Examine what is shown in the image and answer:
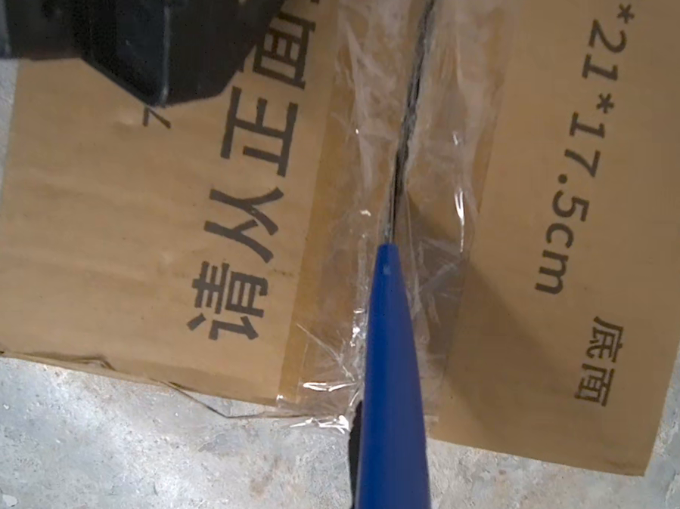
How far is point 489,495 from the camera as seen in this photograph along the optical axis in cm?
33.7

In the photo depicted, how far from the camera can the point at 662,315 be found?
0.155 m

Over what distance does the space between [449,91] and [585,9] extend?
4.7cm

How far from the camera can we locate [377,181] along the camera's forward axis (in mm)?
157

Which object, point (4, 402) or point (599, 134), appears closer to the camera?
point (599, 134)

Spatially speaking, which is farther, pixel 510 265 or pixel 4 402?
pixel 4 402

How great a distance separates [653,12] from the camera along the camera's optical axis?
159 mm

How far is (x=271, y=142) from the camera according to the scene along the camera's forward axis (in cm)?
15.5

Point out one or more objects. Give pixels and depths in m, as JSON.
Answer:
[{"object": "blue cutter", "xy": [392, 402], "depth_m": 0.096}]

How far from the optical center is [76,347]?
15.1 cm

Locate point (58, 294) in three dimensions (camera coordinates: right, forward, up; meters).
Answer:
(-0.078, 0.152, -0.012)

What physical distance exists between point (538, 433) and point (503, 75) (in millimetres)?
102

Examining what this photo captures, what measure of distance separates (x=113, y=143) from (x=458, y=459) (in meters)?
0.286

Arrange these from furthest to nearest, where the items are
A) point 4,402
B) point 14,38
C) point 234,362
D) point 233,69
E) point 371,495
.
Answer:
point 4,402
point 234,362
point 233,69
point 14,38
point 371,495

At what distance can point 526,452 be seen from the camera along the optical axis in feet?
0.489

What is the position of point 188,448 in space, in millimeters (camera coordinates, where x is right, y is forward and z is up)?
(-96, 324, -119)

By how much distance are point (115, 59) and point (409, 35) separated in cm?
8.2

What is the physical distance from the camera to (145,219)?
15.3cm
